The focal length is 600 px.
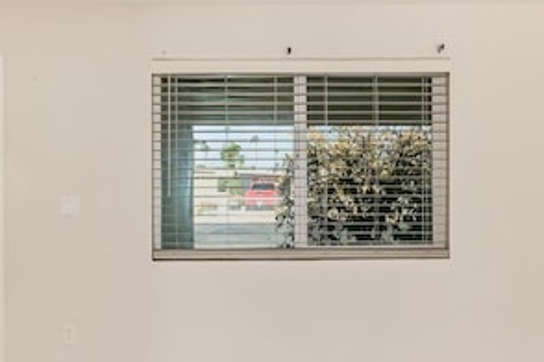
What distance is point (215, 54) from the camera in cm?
361

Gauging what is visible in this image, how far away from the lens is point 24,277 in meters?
3.50

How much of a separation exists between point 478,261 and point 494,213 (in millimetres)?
305

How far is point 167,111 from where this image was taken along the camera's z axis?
3.63 m

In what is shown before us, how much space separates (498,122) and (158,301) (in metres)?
2.30

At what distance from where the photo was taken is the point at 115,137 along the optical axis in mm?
3557

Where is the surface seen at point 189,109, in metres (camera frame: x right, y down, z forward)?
(-0.51, -0.43, 3.64)

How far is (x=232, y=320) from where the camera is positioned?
141 inches

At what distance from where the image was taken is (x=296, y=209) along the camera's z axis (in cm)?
368

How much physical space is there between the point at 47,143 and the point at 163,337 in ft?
4.45

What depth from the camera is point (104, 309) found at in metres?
3.52

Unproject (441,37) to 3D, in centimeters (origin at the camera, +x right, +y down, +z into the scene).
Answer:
(101, -86, 370)

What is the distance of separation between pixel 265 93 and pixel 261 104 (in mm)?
71

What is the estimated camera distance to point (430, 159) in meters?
3.74

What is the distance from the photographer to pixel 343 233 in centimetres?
370

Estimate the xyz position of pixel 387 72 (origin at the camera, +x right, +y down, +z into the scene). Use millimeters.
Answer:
(691, -654, 3701)

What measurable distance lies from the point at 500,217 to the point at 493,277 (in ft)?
1.21

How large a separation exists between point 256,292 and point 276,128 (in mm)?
1002
